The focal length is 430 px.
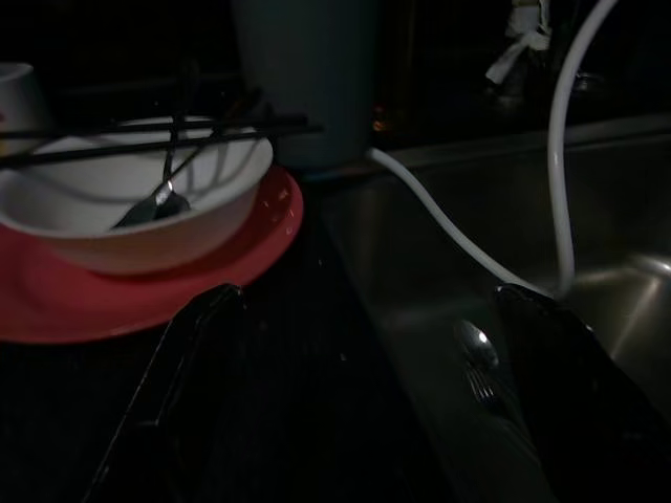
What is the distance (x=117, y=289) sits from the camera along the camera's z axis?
0.806ft

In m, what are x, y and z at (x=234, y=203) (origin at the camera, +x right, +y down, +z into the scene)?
(-0.060, -0.023, 0.238)

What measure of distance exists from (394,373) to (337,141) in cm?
22.8

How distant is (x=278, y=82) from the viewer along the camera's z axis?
0.33m

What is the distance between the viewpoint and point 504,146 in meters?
0.47

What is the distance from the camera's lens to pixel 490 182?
475 mm

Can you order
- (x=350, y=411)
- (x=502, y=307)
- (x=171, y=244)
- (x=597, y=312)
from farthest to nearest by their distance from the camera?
(x=597, y=312) > (x=171, y=244) > (x=350, y=411) > (x=502, y=307)

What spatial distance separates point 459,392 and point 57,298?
0.38 meters

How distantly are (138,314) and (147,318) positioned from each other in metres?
0.01

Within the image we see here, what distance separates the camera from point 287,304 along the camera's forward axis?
24.2 centimetres

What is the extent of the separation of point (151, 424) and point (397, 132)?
1.397ft

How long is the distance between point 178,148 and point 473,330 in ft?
1.26

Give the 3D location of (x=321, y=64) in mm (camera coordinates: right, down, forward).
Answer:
(-16, -138, 327)

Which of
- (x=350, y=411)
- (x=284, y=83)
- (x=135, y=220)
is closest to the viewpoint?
(x=350, y=411)

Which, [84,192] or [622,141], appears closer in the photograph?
[84,192]

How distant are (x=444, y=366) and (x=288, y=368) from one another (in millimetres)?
318

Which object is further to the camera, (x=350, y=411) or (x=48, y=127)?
(x=48, y=127)

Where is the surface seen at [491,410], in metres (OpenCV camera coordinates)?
(0.155, 0.172, 0.439)

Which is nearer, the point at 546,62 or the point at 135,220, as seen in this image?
the point at 135,220

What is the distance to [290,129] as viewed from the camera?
29.8 cm

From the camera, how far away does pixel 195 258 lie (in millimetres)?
251

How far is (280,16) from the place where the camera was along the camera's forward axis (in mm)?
306

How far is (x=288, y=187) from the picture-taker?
1.015ft
